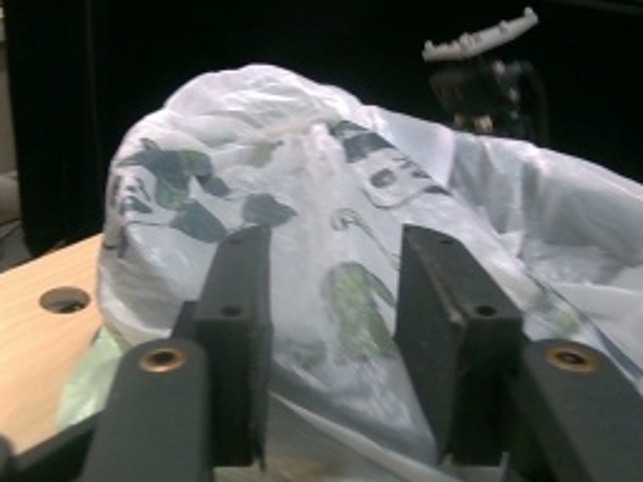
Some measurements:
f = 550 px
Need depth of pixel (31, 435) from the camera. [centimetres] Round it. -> It's 39 centimetres away.
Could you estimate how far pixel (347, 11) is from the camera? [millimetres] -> Approximately 1236 millimetres.
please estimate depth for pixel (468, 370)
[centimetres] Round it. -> Somewhere near 8 centimetres.
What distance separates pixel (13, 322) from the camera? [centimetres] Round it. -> Estimated at 50 centimetres.
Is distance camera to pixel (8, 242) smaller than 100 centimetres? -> no
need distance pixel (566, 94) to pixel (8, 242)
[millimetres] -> Roughly 1775 millimetres in a straight line.
